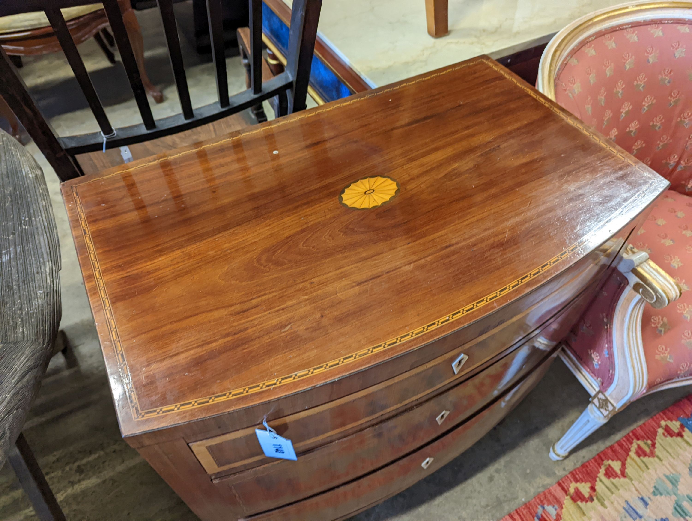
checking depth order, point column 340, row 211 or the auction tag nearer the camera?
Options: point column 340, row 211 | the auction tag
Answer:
the auction tag
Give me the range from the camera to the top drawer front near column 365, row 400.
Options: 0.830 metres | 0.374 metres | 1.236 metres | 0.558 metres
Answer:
0.830 metres
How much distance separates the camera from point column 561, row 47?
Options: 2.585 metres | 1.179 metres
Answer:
1.179 metres
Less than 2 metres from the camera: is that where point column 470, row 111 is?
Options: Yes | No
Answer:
Yes
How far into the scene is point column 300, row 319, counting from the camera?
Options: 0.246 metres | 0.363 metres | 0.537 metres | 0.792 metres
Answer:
0.792 metres
